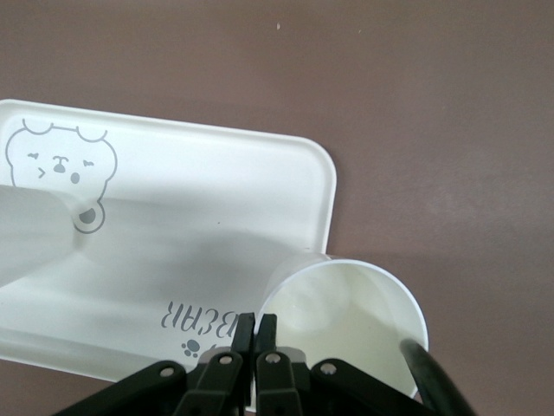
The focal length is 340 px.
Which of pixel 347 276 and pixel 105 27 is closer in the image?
pixel 347 276

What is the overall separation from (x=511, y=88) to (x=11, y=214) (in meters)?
0.399

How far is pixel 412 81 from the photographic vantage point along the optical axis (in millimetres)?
261

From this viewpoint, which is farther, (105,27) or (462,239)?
(105,27)

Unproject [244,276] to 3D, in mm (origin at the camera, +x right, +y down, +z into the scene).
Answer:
(-28, 55, 274)

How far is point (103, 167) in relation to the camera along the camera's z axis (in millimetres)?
286

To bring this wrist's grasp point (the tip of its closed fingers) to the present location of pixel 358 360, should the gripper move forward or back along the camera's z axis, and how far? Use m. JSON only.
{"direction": "forward", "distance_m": 0.026}

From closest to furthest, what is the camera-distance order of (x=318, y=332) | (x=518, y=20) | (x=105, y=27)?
(x=318, y=332)
(x=518, y=20)
(x=105, y=27)

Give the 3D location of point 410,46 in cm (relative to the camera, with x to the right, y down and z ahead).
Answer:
(10.3, -12.8, 26.1)

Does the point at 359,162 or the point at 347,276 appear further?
the point at 359,162

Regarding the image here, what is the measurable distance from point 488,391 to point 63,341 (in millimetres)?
358

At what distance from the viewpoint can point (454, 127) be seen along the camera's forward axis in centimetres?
25.9

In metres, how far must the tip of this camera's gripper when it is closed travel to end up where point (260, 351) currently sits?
0.038

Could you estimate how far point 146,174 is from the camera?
28.2 cm

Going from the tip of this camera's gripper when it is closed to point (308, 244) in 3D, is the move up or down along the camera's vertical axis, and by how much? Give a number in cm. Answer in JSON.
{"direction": "up", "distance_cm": 3.1}

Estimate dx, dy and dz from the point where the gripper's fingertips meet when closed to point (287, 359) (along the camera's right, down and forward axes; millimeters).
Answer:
(14, -7, -46)

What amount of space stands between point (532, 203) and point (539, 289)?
6.6 cm

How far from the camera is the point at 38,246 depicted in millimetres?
273

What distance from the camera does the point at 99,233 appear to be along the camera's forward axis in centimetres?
28.8

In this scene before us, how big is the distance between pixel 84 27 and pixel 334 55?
21.6 centimetres

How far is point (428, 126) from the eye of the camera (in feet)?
0.856

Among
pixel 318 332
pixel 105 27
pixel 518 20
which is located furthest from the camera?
pixel 105 27

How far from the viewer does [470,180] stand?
0.259m

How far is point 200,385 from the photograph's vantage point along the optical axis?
10.2 cm

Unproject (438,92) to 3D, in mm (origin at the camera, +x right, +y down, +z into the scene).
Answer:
(124, -91, 259)

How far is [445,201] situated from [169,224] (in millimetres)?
224

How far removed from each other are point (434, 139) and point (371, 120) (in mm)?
51
